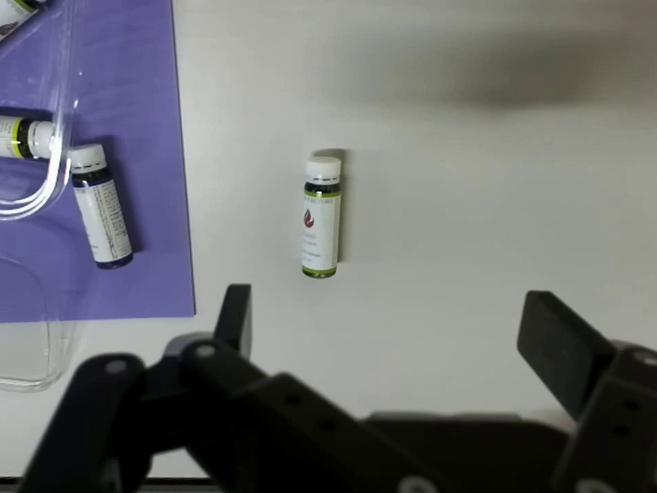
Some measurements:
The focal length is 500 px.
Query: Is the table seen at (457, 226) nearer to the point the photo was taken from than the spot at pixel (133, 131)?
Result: No.
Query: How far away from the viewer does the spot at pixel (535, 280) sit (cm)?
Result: Somewhere near 37.9 centimeters.
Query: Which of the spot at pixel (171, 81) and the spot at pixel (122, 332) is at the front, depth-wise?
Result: The spot at pixel (171, 81) is closest.
